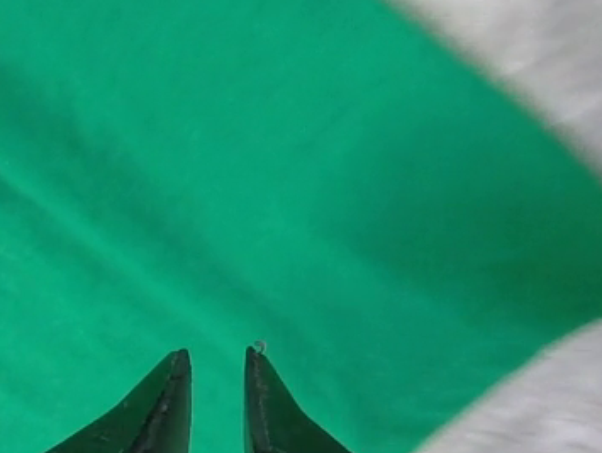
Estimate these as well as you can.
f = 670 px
(1) Is the spot at pixel (551, 117) in front of the spot at pixel (185, 436), as seen from the camera?
Solution: nope
(2) I need to know which of the spot at pixel (358, 109) and the spot at pixel (331, 348) is farther from the camera.
Solution: the spot at pixel (331, 348)
(3) What is the depth value of the green cloth near (24, 136)? Measure in centimeters. No need to be exact.
Solution: 19 cm
(4) For this photo, is the spot at pixel (156, 251) or the spot at pixel (465, 112) closer to the camera?
Solution: the spot at pixel (465, 112)
(5) Please determine how far apart the green cloth near (24, 136) and the spot at pixel (358, 109) are. Measure in centimeters. No need to be exact.
Solution: 9 cm
(6) How far is the spot at pixel (331, 348) from the spot at pixel (551, 117)? Measure in centimeters. No need to be exact.
Solution: 9 cm
(7) Estimate the camera's range to the spot at pixel (58, 224). Measure in centimeters. No need to be exact.
Solution: 20 cm
